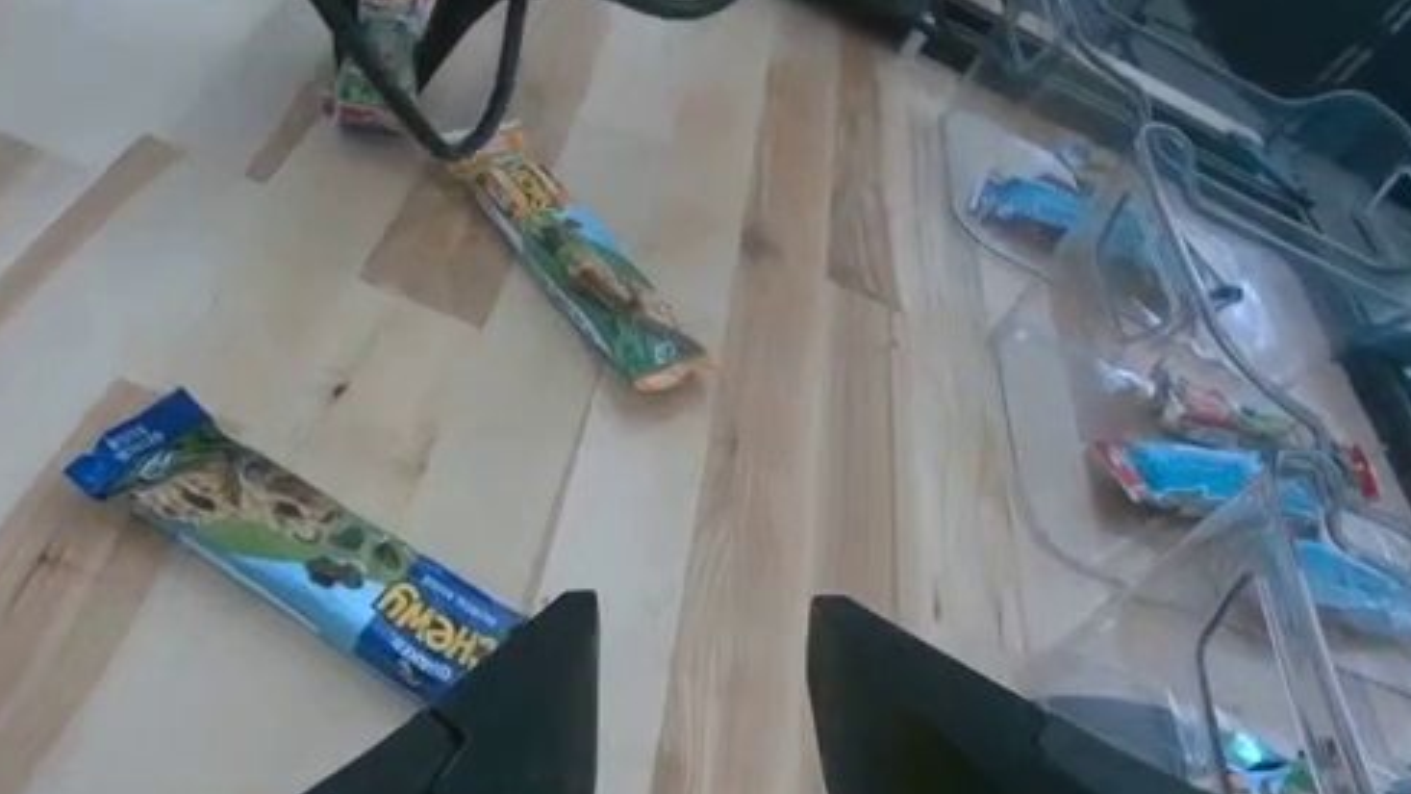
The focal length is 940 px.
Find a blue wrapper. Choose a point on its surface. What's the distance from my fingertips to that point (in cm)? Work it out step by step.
Where the fingertips would meet: at (708, 630), depth ≈ 10.9 cm
Blue wrapper: at (388, 604), depth ≈ 23.9 cm
Ahead = object depth - fingertip depth = 23.9 - 10.9 = 13.0 cm
Right of the fingertips ≈ -6.9 cm
Down from the fingertips ≈ 1.6 cm
Straight-line distance = sqrt(ahead^2 + right^2 + down^2) = sqrt(13.0^2 + (-6.9)^2 + 1.6^2) = 14.8 cm
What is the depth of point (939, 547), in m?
0.350
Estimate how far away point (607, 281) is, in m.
0.341
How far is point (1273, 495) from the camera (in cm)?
25.2
